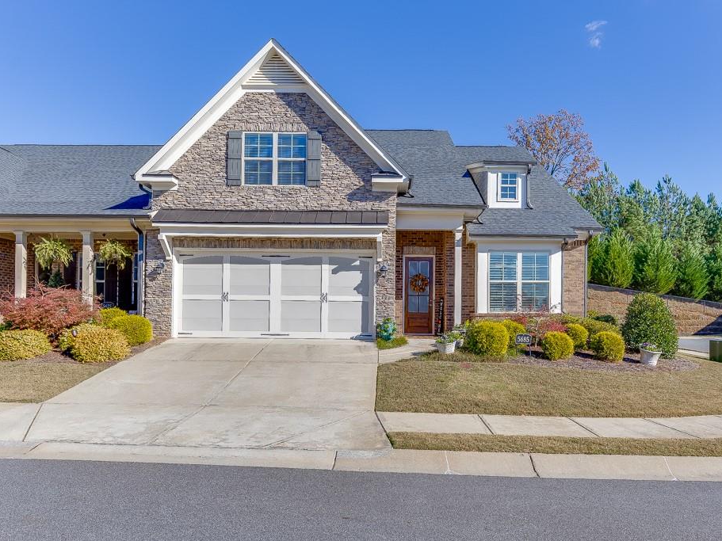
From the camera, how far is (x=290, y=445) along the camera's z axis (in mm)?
6078

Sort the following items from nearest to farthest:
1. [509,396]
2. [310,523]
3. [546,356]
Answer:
[310,523]
[509,396]
[546,356]

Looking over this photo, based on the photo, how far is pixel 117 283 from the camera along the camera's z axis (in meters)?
16.3

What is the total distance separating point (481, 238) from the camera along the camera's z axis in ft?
50.5

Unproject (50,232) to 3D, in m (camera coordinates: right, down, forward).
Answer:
(-9.54, -1.17, 14.84)

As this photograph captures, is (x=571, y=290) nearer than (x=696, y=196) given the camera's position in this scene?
Yes

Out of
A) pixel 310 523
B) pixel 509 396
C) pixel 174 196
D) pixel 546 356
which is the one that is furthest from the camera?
pixel 174 196

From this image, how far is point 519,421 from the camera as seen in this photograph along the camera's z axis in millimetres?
7107

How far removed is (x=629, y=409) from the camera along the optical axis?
7680mm

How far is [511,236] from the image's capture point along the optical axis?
50.3 ft

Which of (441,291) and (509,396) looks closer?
(509,396)

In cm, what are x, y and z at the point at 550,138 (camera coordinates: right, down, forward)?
(1417, -989, 3477)

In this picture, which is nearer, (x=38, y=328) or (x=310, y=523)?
(x=310, y=523)

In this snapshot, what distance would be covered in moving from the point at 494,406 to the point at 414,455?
2563 millimetres

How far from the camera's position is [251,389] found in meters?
8.74

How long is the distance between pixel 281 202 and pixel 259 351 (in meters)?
4.16

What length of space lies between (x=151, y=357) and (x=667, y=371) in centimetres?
1177

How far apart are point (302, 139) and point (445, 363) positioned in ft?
23.9

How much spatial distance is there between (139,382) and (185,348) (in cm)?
290

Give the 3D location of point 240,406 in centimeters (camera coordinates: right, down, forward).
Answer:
(-196, 222, 776)

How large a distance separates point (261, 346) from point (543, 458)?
8.19 meters

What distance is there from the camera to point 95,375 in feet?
31.4

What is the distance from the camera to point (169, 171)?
13224 mm
